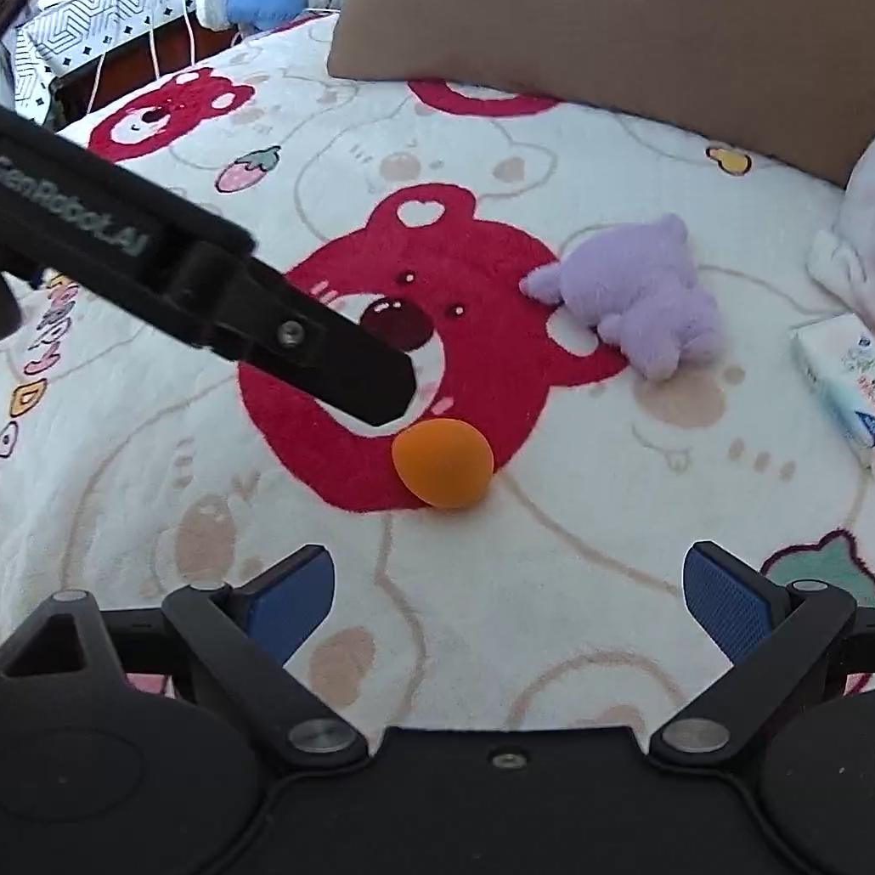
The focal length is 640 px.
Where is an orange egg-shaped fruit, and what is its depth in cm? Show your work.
Position in the image: (444, 460)
Opposite edges: (424, 420), (468, 507)
Size in pixels = √((468 - 424)² + (507 - 420)²) = 97 px
Real size ≈ 4.3 cm
Distance = focal length × real size / size in pixels = 640 × 4.3 / 97 = 28.4 cm
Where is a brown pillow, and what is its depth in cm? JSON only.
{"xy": [756, 4], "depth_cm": 34.6}
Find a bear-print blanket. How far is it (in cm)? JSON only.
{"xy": [119, 460], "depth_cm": 31.3}
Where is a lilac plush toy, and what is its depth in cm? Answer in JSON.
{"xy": [629, 284], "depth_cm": 32.4}
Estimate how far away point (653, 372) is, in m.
0.311
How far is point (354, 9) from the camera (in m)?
0.597
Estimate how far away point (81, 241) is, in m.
0.073
